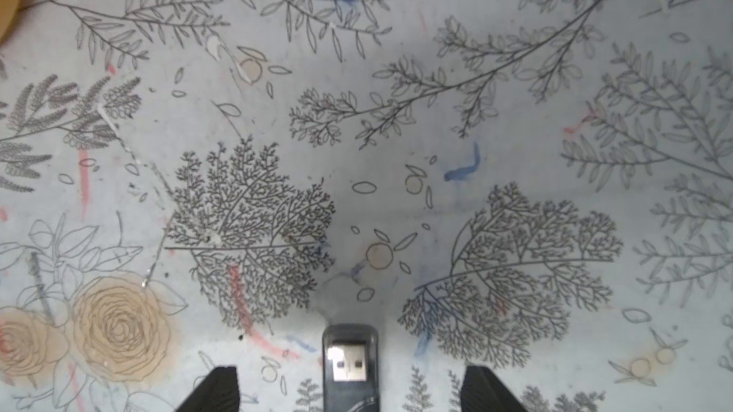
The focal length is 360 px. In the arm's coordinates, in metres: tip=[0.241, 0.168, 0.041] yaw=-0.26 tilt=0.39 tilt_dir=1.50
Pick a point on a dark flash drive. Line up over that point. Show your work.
Dark flash drive: pixel (349, 340)
Going straight down, the gripper lands at: (357, 337)
Offset right in the picture ≈ -0.003 m
Offset up in the picture ≈ -0.001 m
Picture right, in the arm's axes = (cos(yaw), sin(yaw)) = (cos(-0.26), sin(-0.26)) = (0.966, -0.257)
Picture up, in the arm's axes = (-sin(yaw), cos(yaw)) = (0.257, 0.966)
Move = offset right · picture right + offset up · picture up = -0.003 · (0.966, -0.257) + (-0.001) · (0.257, 0.966) = (-0.003, 0.000) m
Target = tip + move = (0.241, 0.168) + (-0.003, 0.000) = (0.238, 0.168) m
Distance to move = √((-0.003)² + 0.000²) = 0.003 m
Lined up to begin with (within 0.02 m)? 0.003 < 0.02, so yes
